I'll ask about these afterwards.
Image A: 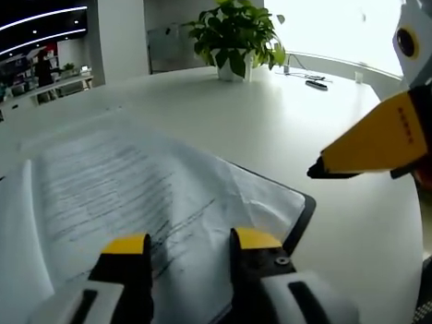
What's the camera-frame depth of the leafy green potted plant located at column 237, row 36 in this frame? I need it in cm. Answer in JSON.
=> {"estimate_cm": 51.0}
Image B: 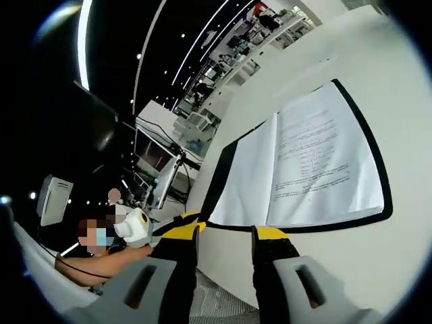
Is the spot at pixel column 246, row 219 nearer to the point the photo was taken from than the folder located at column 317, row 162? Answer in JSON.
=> {"estimate": false}
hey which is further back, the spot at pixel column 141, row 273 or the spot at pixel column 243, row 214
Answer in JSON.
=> {"estimate": "spot at pixel column 243, row 214"}
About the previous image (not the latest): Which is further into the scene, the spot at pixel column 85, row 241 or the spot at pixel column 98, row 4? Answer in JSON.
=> {"estimate": "spot at pixel column 98, row 4"}
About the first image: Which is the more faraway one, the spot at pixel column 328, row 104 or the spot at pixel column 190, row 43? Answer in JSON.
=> {"estimate": "spot at pixel column 190, row 43"}
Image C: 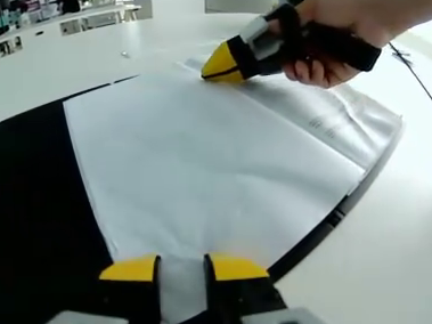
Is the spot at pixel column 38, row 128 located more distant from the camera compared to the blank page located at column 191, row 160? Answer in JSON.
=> {"estimate": true}
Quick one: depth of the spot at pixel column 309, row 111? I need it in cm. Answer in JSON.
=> {"estimate_cm": 24.1}
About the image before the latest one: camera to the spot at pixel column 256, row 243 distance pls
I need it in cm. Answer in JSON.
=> {"estimate_cm": 8.0}
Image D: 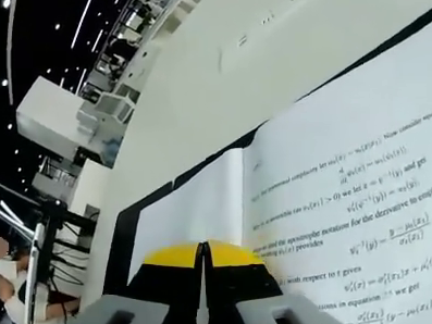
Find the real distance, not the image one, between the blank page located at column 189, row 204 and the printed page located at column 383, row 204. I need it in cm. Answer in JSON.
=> {"estimate_cm": 14.4}
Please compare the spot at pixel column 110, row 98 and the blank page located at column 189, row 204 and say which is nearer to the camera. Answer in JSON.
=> {"estimate": "blank page located at column 189, row 204"}
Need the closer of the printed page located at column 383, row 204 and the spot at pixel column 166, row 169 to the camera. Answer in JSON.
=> {"estimate": "printed page located at column 383, row 204"}
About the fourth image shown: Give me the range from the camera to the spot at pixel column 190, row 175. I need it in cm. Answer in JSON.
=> {"estimate_cm": 21.1}
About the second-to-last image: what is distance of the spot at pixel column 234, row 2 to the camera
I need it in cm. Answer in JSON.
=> {"estimate_cm": 279.6}
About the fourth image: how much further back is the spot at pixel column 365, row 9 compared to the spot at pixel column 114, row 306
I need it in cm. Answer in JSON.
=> {"estimate_cm": 5.3}
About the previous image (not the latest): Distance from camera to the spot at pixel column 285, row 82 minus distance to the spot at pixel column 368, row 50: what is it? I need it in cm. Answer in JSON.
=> {"estimate_cm": 10.6}
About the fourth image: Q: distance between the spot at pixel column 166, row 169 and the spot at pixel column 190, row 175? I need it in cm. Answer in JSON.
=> {"estimate_cm": 6.6}
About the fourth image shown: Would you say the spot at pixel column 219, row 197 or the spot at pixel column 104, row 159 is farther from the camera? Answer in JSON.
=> {"estimate": "spot at pixel column 104, row 159"}
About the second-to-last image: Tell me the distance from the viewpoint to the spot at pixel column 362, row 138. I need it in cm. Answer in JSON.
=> {"estimate_cm": 20.9}
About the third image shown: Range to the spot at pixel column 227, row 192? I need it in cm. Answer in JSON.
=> {"estimate_cm": 16.0}
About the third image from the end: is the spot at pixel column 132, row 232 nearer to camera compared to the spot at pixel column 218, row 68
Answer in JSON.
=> {"estimate": true}
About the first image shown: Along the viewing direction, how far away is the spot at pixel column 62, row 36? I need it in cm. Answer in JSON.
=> {"estimate_cm": 358.5}
